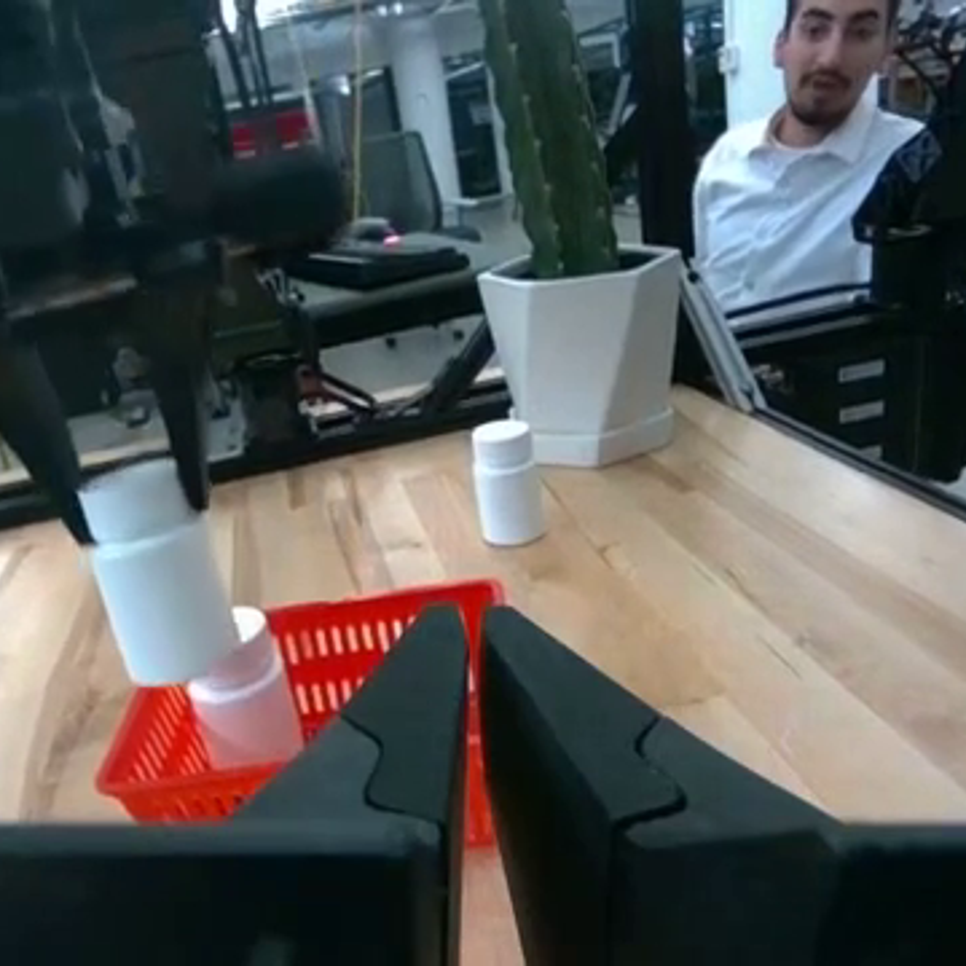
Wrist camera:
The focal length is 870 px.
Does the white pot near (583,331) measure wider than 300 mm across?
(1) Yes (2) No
2
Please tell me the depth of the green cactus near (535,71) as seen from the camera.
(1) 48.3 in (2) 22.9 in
2
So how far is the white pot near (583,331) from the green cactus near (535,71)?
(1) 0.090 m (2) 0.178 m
2
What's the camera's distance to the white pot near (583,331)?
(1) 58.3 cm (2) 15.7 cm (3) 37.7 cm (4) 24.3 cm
1
